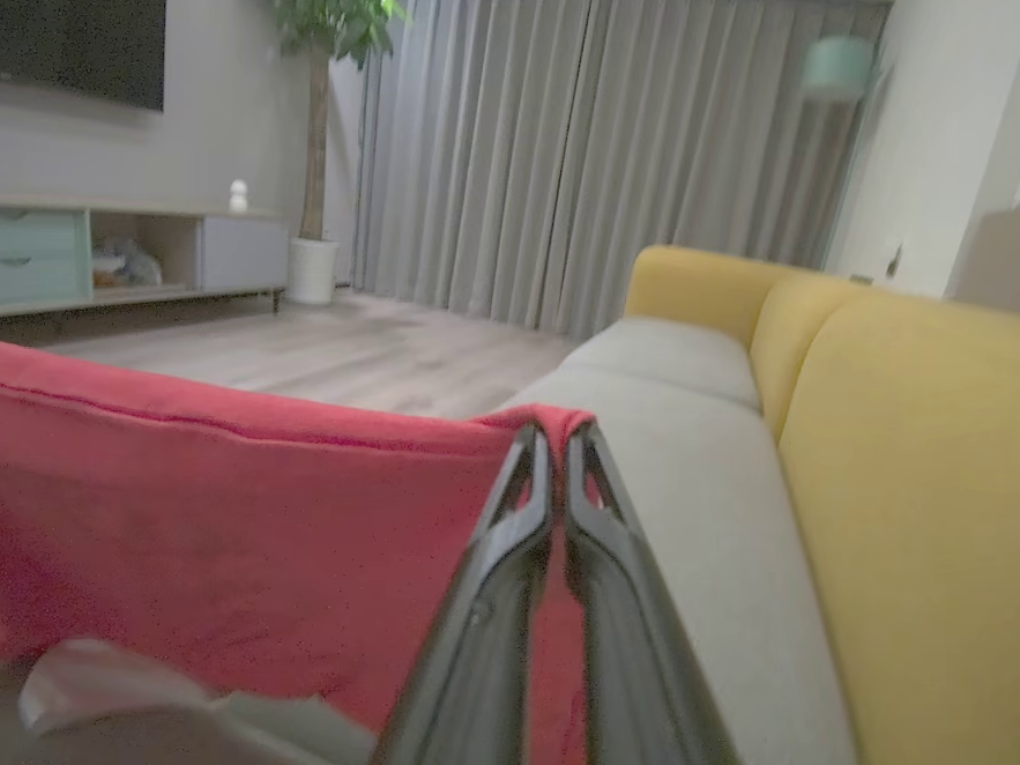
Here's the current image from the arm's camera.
**Do you know how wide the floor lamp is? No need to be exact.**
0.3 meters

**Which one's further back, the yellow sofa or the low media cabinet?**
the low media cabinet

**Can you measure the yellow sofa to the low media cabinet? No need to be exact.**
2.5 meters

**How far off is the tall potted plant from whoever took this picture? No need to be exact.**
2.7 meters

